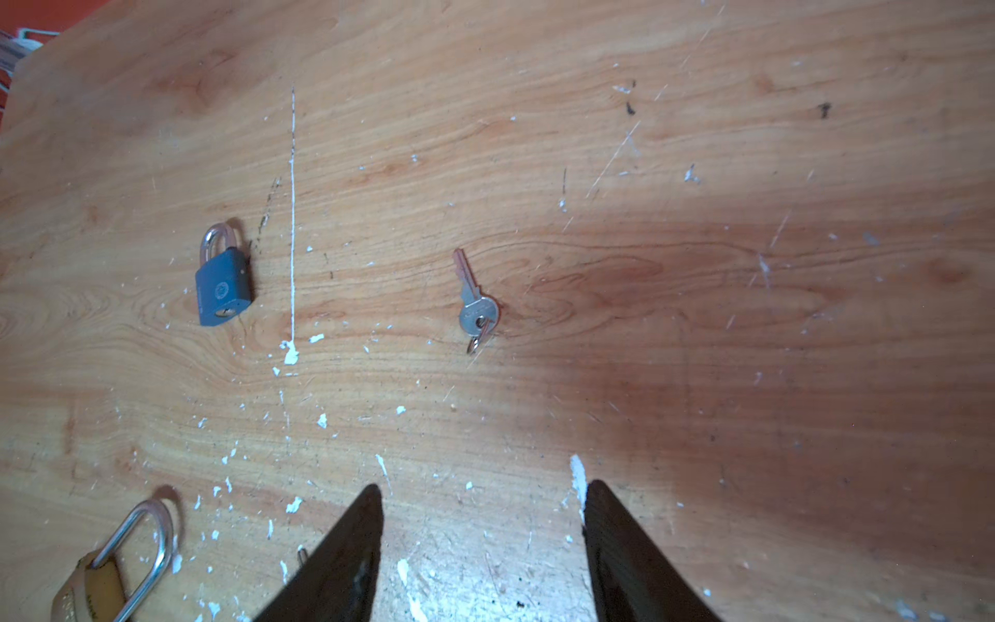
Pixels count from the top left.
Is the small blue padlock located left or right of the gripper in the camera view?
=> left
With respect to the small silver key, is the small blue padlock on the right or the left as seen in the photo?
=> left
